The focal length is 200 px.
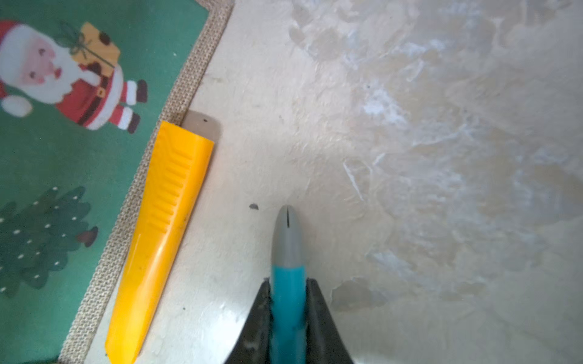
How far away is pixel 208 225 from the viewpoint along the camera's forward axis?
0.123m

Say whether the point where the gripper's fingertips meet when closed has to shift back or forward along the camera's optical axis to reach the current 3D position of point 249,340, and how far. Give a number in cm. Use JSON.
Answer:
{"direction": "back", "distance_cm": 3.2}

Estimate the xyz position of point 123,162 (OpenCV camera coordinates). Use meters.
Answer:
(-0.103, -0.010, 0.128)

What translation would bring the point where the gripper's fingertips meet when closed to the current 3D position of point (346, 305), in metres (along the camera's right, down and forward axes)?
(0.028, 0.008, 0.007)

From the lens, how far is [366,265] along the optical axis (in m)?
0.101

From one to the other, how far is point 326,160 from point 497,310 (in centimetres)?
9.6

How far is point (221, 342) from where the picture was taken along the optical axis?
0.377ft

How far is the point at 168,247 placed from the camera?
0.116m

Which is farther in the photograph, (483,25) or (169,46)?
(169,46)

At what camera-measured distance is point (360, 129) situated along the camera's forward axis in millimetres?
108

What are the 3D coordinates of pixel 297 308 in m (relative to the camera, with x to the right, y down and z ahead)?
(0.004, 0.049, 0.083)

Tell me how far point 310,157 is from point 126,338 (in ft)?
0.480

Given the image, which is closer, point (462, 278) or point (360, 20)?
point (462, 278)

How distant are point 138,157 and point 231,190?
0.066 meters

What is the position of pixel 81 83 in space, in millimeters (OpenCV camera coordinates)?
(-101, -44, 100)

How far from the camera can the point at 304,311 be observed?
8.4 centimetres

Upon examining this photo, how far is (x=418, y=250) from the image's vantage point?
0.317ft

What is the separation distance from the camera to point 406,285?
0.097 meters

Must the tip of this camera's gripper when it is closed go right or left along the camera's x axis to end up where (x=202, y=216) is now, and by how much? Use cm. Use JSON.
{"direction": "left", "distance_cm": 5.3}

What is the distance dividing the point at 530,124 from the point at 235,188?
0.145 meters

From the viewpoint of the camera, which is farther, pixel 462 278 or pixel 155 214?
pixel 155 214

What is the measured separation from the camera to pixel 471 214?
0.093m

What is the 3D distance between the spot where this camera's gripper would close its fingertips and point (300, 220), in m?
0.034

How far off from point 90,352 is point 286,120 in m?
0.191

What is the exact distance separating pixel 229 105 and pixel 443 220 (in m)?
0.129
